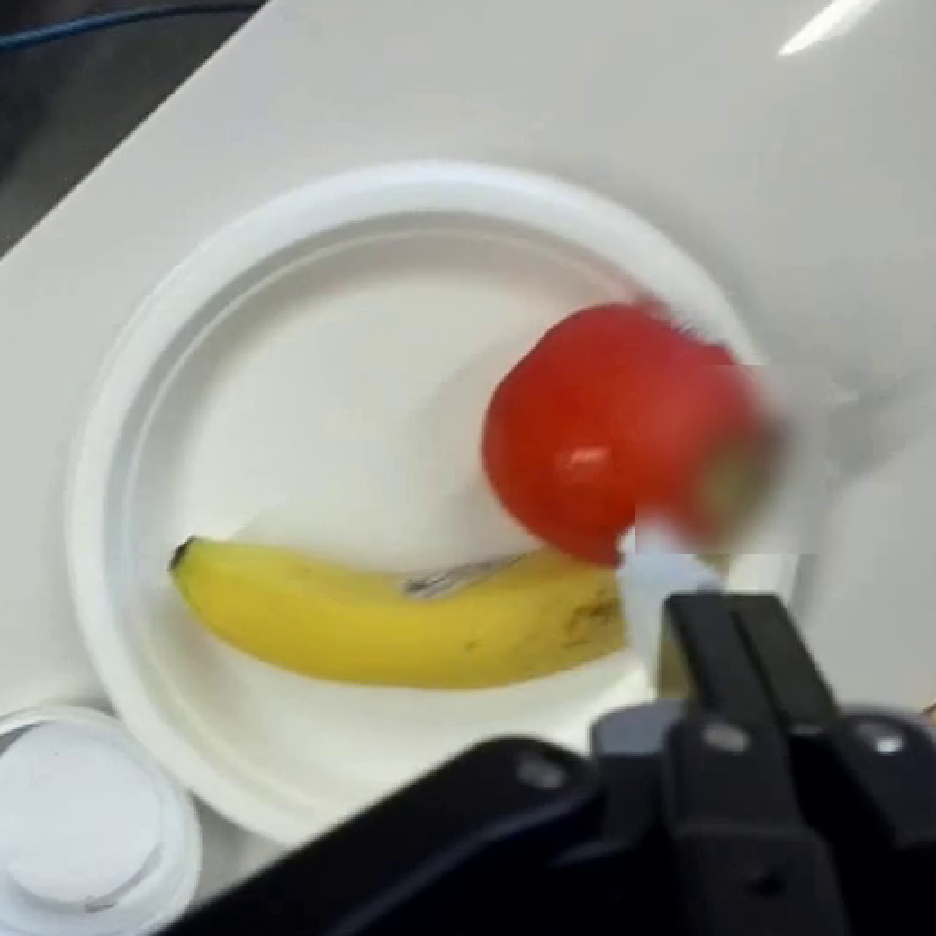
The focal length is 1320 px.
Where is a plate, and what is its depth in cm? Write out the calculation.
Position in the image: (314, 355)
Edge pixels: (273, 837), (497, 168)
Size in pixels = √((497 − 273)² + (837 − 168)²) = 706 px
Actual size ≈ 22.3 cm
Distance = focal length × actual size / size in pixels = 1320 × 22.3 / 706 = 41.7 cm
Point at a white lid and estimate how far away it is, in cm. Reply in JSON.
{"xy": [58, 827], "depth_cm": 45.3}
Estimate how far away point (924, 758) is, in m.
0.13
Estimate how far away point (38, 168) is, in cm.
124.0
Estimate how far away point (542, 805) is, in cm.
11.9
